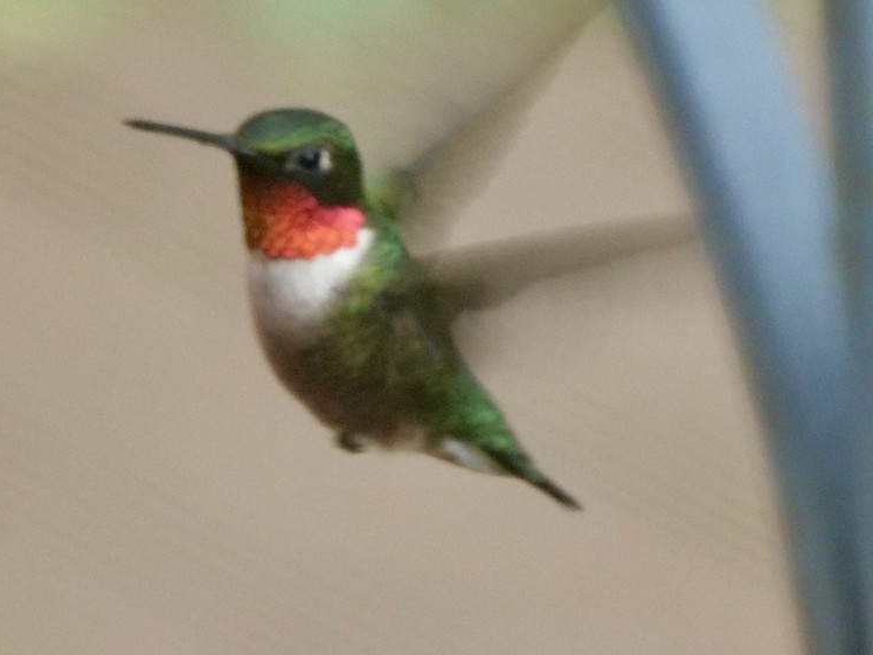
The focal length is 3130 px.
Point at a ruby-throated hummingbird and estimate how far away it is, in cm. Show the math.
Pixel: (354, 298)
Endpoints: (241, 126), (565, 505)
Size in the image = sqrt((565 - 241)^2 + (505 - 126)^2) = 499 px
True size ≈ 7.2 cm
Distance from the camera = focal length * true size / size in the image = 3130 * 7.2 / 499 = 45.2 cm
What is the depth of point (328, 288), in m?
0.454
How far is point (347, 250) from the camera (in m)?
0.448
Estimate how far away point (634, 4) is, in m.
0.340
